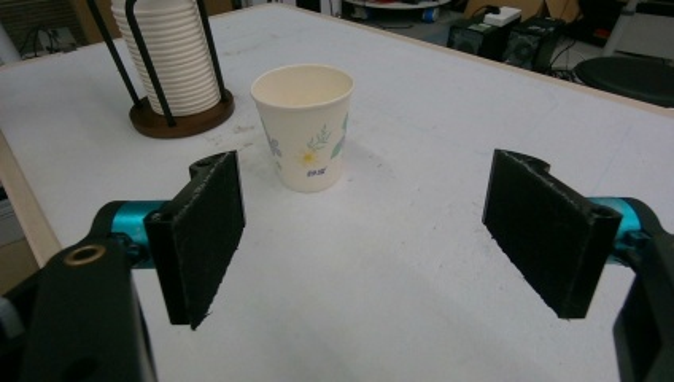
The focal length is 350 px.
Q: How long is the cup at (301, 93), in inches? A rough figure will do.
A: About 4 in.
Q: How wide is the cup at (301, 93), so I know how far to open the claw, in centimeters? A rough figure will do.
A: About 6 cm.
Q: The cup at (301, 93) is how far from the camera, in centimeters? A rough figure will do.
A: About 27 cm.
